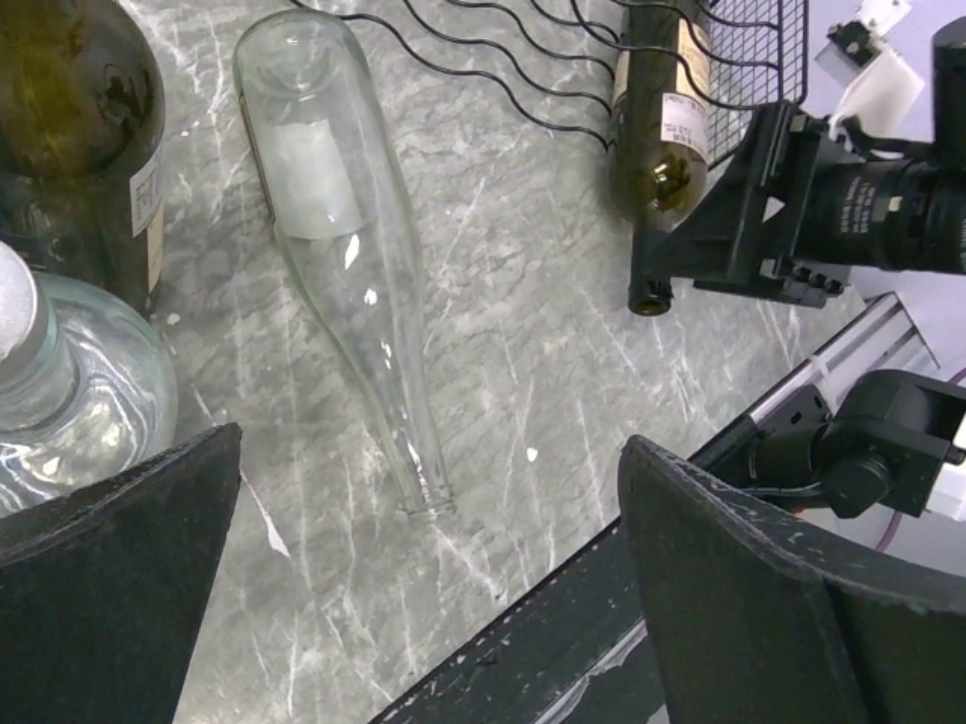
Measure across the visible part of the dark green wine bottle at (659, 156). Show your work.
True size ~ 7.0 cm
Edge pixels: (610, 153), (707, 160)
Apparent size = sqrt((707 - 610)**2 + (160 - 153)**2) = 97 px
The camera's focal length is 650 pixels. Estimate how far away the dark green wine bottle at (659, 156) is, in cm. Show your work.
Distance = focal length * true size / apparent size = 650 * 7.0 / 97 = 46.9 cm
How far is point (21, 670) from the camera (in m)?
0.075
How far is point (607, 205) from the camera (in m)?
0.539
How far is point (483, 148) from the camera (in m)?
0.500
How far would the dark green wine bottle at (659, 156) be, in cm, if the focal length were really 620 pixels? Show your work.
Distance = focal length * true size / apparent size = 620 * 7.0 / 97 = 44.7 cm
